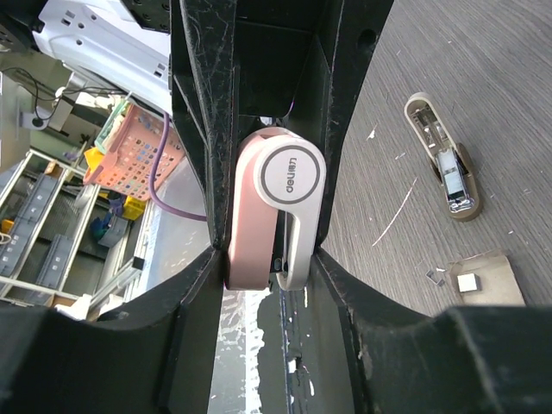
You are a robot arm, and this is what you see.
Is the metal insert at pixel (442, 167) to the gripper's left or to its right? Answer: right
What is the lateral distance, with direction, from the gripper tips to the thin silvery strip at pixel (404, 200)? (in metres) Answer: right: 0.132 metres
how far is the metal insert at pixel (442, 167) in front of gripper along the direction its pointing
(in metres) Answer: 0.133 metres
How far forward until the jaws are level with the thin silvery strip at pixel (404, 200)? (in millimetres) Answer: 137 millimetres
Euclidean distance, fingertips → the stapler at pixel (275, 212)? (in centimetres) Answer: 3.1 centimetres
